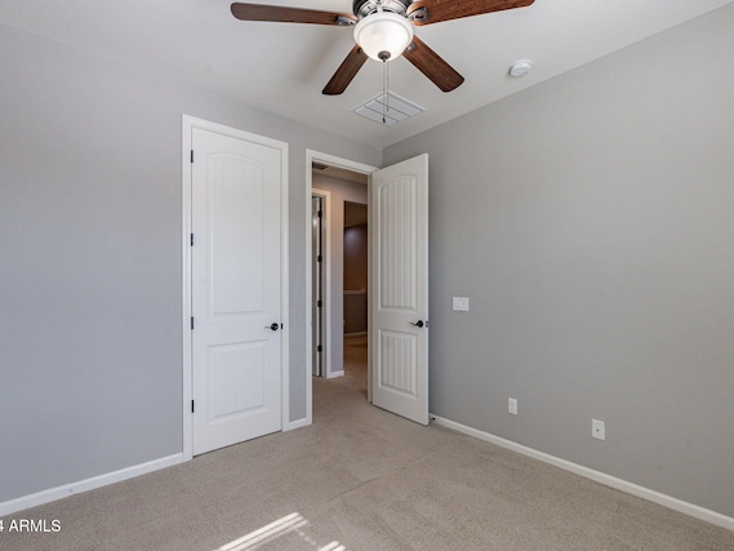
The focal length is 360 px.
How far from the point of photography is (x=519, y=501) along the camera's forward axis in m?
2.05

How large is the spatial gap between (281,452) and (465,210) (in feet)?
7.97

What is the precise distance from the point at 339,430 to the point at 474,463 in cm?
116

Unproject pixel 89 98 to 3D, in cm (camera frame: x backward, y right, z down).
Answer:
(-232, -173, -111)

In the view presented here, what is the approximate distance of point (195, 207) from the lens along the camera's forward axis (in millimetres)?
2711

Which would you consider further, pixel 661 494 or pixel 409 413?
pixel 409 413

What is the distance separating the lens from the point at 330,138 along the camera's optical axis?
3.49m

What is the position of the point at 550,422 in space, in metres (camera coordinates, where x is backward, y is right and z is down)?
(-2.49, 1.30, 1.04)

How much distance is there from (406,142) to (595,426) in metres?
2.89

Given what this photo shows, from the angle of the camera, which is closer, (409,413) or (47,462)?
(47,462)

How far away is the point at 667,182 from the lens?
200 cm

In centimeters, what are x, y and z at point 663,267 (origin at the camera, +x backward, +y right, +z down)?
(-201, 171, -4)

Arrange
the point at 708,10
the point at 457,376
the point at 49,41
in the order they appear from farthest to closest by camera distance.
1. the point at 457,376
2. the point at 49,41
3. the point at 708,10

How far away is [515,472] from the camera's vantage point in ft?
7.76

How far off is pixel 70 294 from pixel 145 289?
0.38m

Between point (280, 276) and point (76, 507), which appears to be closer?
point (76, 507)

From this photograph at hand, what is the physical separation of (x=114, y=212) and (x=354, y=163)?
210 cm

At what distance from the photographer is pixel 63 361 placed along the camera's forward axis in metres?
2.22

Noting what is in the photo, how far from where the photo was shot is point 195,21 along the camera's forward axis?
2.03m

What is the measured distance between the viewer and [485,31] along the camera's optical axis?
2029 mm

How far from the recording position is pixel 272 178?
3.10 m

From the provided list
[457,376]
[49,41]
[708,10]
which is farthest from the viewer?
[457,376]

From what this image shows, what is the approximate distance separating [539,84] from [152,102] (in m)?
2.73
